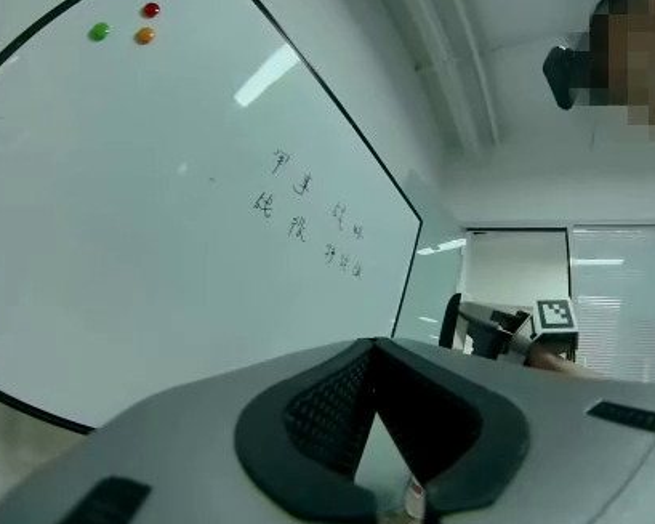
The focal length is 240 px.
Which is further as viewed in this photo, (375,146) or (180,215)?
(375,146)

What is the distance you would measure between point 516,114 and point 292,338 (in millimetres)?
2843

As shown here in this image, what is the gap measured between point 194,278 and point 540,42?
2682 millimetres

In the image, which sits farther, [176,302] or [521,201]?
[521,201]

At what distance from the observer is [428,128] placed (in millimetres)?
2023

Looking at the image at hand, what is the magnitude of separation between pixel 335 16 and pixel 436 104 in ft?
5.005

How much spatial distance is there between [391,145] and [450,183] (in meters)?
1.103

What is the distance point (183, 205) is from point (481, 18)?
2430 mm

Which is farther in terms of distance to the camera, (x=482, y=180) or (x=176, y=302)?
(x=482, y=180)

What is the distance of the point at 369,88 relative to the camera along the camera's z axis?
4.273ft

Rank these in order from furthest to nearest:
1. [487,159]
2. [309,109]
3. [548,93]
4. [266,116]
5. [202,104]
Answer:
[487,159]
[548,93]
[309,109]
[266,116]
[202,104]

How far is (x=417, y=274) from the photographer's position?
4.430 feet

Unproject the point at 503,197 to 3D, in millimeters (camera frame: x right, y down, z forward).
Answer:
(1649, -568, 1854)

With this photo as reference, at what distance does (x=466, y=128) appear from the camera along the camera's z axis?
78.19 inches

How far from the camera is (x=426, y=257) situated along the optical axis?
4.756ft

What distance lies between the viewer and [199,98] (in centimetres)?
36.5

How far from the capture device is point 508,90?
1538 millimetres

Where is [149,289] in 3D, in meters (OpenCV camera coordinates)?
(-0.283, 0.050, 0.355)

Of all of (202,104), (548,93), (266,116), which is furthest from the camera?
(548,93)

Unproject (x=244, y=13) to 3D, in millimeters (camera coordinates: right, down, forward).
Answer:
(-214, -541, 370)

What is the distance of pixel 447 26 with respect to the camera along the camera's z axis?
4.101ft

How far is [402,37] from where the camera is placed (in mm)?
1506

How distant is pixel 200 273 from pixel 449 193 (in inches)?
95.70
